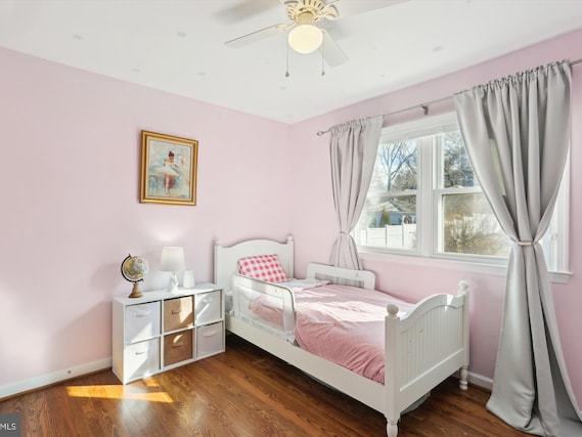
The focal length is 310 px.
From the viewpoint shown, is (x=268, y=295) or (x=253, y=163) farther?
(x=253, y=163)

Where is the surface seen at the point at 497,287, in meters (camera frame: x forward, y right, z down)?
(2.31, 1.48, 0.49)

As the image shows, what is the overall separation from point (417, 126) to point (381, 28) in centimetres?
101

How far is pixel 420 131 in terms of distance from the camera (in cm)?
272

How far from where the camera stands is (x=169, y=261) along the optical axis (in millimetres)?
2598

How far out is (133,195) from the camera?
2.65 m

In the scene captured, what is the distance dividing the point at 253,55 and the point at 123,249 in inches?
73.9

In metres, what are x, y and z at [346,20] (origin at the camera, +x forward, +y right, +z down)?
(1.85, 0.32, -1.16)

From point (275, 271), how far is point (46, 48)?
8.85 feet

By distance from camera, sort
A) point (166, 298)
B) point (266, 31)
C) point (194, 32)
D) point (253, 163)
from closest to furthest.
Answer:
point (266, 31), point (194, 32), point (166, 298), point (253, 163)

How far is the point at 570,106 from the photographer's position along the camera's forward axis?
196 centimetres

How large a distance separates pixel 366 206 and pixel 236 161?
1.46 m

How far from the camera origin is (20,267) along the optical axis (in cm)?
214

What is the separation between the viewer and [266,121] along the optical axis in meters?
3.67

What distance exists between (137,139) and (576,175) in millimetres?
3205

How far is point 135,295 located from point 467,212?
2752 millimetres

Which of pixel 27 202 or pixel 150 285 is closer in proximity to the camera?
pixel 27 202

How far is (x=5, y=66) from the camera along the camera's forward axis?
2.08 meters

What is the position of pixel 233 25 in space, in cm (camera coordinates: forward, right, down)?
(190, -35, -119)

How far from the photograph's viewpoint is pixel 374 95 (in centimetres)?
301

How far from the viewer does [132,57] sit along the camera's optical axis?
7.36ft

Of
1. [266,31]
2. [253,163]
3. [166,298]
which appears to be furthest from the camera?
[253,163]

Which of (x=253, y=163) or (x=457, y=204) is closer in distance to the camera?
(x=457, y=204)
